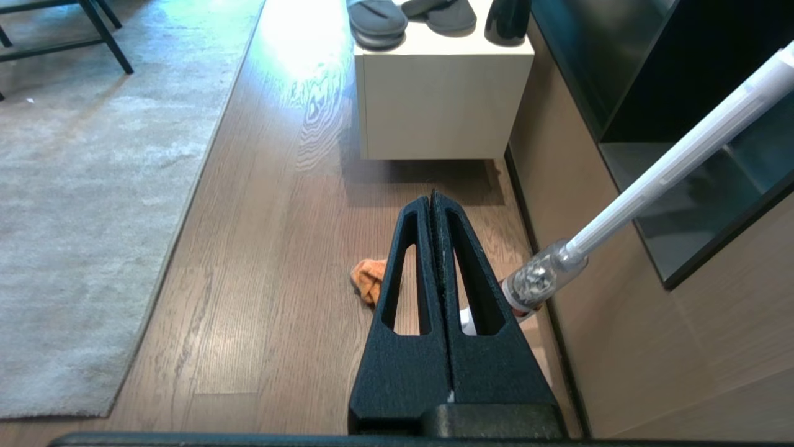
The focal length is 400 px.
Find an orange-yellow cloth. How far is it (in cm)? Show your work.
Pixel: (368, 272)
Edges: (363, 300), (370, 258)
Size in the image = √((370 - 363)² + (300 - 258)²) = 43 px
Physical size ≈ 9.4 cm
Depth = focal length · physical size / size in the image = 400 · 9.4 / 43 = 87.4 cm
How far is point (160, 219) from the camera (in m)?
1.04
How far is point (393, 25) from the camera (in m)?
0.83
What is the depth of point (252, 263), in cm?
97.7
